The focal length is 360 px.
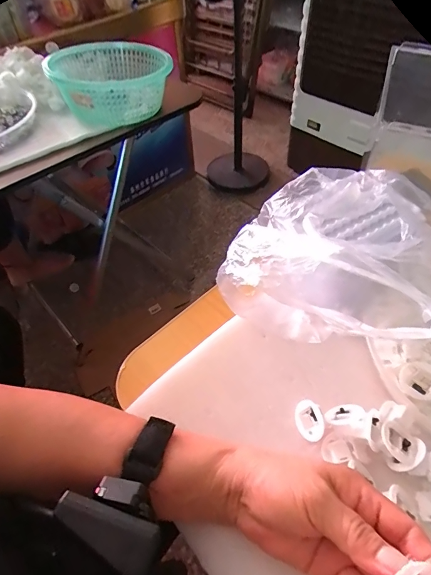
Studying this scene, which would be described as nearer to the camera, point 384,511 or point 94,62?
point 384,511

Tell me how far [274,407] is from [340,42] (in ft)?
4.249

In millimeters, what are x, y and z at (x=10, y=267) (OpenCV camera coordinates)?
(-643, -64, 1127)

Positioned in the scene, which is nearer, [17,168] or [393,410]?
[393,410]

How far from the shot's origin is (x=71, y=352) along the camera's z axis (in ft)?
3.996

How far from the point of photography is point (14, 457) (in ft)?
0.852

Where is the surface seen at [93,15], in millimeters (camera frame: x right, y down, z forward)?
(-395, -882, 1165)

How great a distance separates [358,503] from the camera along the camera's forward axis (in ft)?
0.771

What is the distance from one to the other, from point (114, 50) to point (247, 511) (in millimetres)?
885

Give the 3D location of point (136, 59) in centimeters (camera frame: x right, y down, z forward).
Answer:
(-17.7, -51.1, 80.5)

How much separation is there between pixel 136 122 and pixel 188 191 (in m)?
0.927

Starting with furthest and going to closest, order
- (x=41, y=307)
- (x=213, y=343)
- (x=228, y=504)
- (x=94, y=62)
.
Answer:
1. (x=41, y=307)
2. (x=94, y=62)
3. (x=213, y=343)
4. (x=228, y=504)

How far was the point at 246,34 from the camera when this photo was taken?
1.797 m

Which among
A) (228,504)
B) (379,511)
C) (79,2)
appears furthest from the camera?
(79,2)

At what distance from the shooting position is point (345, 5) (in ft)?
3.619

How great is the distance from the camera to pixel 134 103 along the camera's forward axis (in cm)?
70.0

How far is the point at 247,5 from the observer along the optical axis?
68.58 inches

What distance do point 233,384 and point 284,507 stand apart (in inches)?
4.95

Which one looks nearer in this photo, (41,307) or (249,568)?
(249,568)

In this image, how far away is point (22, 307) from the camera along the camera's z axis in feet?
4.378

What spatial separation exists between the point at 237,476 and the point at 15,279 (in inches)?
46.77

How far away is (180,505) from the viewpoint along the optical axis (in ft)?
0.863

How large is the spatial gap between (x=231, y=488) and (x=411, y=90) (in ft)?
1.796
